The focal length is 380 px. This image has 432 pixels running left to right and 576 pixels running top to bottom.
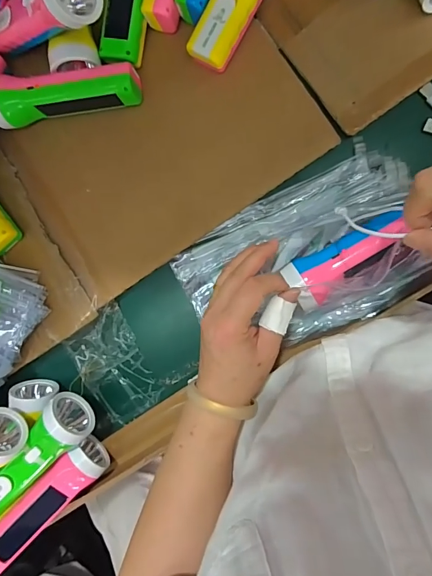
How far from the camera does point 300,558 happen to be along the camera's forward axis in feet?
0.675

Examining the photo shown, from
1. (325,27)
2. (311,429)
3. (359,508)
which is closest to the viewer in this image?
(359,508)

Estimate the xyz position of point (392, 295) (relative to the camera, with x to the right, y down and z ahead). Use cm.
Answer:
(18.0, 0.7, 38.9)

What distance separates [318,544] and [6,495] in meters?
0.368

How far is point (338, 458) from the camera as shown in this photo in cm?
24.7

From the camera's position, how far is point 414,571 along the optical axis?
182 millimetres

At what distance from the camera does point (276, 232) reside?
40.1 centimetres

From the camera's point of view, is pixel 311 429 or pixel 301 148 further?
pixel 301 148

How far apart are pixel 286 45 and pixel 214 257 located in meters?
0.234

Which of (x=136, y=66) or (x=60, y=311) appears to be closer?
(x=136, y=66)

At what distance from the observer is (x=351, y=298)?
0.387 meters

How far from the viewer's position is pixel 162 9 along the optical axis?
360 mm

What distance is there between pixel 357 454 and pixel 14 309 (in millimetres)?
368

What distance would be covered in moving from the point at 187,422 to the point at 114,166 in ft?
0.956

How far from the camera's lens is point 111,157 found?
43.1 cm

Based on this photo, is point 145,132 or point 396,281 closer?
point 396,281

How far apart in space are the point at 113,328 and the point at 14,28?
33.7 cm

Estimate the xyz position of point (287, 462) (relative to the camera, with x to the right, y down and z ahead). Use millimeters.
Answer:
(49, 120, 267)

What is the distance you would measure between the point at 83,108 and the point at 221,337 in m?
0.298

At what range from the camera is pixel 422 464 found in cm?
20.9

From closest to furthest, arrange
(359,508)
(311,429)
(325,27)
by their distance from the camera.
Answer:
(359,508), (311,429), (325,27)

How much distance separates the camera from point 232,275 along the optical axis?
1.082 ft

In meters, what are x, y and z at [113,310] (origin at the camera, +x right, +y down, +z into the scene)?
(-0.122, 0.025, 0.444)
